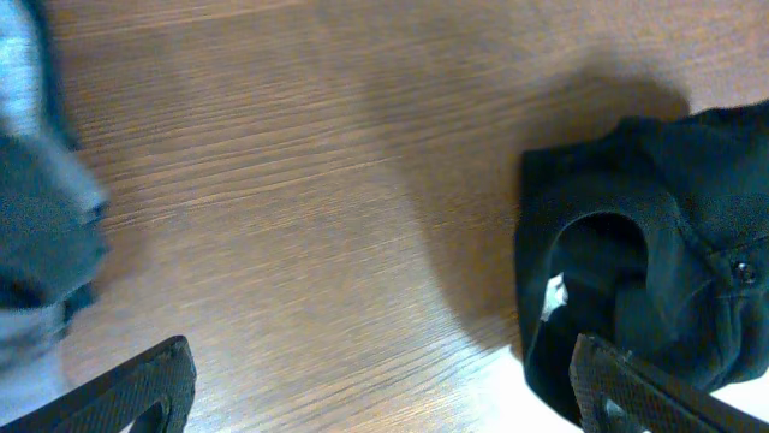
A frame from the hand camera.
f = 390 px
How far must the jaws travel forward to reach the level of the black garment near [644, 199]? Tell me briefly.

122 mm from the fingertips.

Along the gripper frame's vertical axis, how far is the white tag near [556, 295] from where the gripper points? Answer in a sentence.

Shift 95 mm down.

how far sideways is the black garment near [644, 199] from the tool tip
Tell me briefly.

Around 140 mm right.

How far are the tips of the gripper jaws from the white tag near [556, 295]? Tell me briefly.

Looks like 212 mm.

